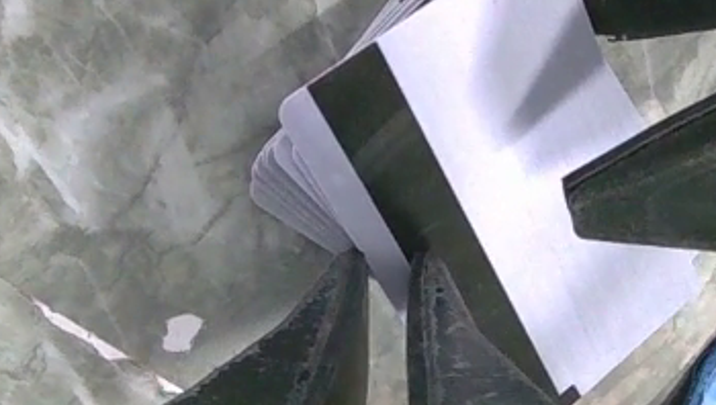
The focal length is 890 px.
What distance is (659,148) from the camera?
116mm

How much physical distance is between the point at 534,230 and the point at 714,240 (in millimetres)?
39

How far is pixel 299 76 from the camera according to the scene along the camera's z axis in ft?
0.46

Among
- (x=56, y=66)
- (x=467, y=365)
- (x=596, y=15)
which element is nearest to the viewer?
(x=467, y=365)

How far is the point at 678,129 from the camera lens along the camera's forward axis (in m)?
0.11

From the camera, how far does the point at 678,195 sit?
0.12 m

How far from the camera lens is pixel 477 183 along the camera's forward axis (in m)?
0.15

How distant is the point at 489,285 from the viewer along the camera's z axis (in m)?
0.16

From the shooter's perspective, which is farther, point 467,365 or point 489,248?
point 489,248

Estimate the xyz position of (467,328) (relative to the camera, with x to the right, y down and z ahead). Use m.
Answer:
(0.014, 0.015, 0.107)

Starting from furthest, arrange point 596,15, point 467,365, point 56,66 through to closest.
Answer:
point 596,15 → point 56,66 → point 467,365

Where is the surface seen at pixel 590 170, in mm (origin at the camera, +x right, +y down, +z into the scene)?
(34, -5, 127)

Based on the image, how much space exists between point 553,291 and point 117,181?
0.08m

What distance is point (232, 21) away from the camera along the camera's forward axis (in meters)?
0.13

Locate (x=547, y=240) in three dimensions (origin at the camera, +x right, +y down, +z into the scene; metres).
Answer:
(0.035, 0.007, 0.160)

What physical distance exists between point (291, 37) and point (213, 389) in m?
0.07

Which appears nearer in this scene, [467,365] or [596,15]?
[467,365]

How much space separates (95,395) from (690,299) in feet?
0.42

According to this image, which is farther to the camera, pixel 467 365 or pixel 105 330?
pixel 105 330

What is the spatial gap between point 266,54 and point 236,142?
15mm

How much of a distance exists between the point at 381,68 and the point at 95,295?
0.185ft

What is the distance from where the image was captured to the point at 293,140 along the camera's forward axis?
0.14 metres

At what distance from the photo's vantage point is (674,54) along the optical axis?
0.17m
